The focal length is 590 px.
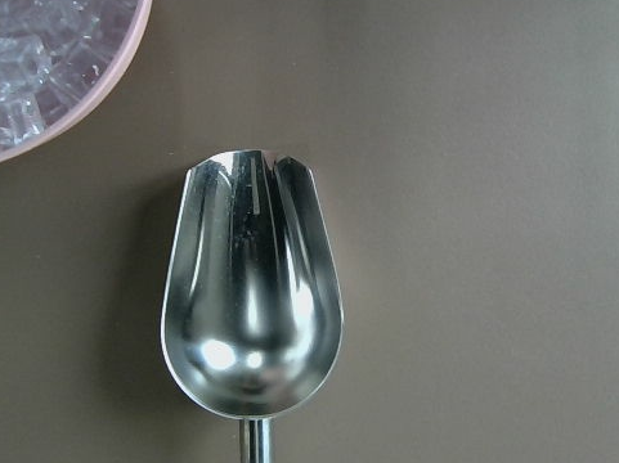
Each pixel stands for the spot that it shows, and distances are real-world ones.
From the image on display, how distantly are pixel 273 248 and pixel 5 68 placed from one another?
164 mm

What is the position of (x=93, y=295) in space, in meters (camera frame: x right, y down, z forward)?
(-0.130, 0.038, 0.357)

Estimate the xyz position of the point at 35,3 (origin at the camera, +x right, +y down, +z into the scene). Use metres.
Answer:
(-0.135, -0.113, 0.288)

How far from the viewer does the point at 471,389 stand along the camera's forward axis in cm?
37.2

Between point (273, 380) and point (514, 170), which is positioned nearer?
point (273, 380)

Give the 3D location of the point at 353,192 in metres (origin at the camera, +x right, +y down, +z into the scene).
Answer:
(0.026, -0.024, 0.359)

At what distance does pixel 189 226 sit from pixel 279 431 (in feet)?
0.46

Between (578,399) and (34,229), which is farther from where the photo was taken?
(578,399)

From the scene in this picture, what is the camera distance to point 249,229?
340 mm

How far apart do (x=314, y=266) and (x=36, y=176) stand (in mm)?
174

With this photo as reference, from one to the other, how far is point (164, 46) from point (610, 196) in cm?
28.3

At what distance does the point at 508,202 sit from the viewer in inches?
14.29

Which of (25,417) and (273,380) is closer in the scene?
(273,380)

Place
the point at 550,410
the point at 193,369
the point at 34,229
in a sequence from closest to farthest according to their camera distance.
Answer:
the point at 193,369 → the point at 34,229 → the point at 550,410

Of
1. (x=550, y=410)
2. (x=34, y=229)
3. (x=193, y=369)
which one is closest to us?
(x=193, y=369)

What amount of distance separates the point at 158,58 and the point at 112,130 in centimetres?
5.1

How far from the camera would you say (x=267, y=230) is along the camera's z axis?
341 mm

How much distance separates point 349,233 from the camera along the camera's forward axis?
0.36 m

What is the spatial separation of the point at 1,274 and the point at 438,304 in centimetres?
26.4

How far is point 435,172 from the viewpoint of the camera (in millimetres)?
360

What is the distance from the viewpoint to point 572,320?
0.37 metres

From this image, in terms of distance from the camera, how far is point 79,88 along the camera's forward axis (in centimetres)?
27.8

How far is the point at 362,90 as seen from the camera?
35.4 centimetres
